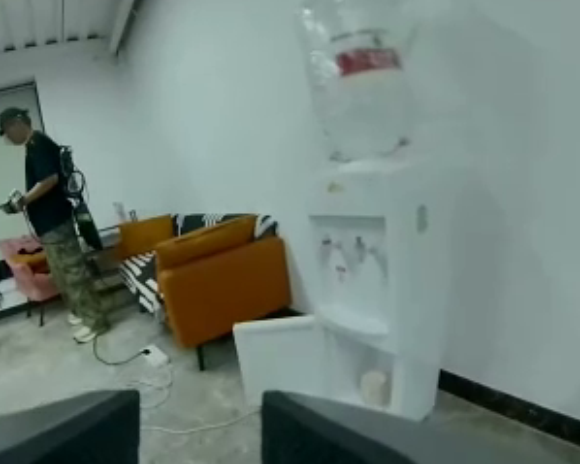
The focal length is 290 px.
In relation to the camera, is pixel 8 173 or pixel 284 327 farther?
pixel 8 173

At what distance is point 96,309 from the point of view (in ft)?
5.62

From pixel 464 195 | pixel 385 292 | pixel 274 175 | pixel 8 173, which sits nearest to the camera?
pixel 385 292

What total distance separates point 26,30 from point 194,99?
2.20 metres

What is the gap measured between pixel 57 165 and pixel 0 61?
2136mm

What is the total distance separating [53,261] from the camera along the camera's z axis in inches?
61.31

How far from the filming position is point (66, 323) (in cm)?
190.8

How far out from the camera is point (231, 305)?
1.40 meters

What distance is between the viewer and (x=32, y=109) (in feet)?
7.60

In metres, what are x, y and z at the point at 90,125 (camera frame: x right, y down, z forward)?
(-2.129, -1.253, 2.643)

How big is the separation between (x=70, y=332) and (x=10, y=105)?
268.5cm

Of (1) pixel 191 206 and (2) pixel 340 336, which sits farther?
(1) pixel 191 206

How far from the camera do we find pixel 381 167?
687 mm

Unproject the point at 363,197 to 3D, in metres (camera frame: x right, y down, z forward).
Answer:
(0.170, -0.080, 0.700)

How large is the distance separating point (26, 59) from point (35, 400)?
345.5 centimetres

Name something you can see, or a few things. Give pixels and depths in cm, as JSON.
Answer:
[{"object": "small pale cup", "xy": [377, 385], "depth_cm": 93.7}]

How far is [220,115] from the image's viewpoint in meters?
1.71

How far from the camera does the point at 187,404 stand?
1079 millimetres
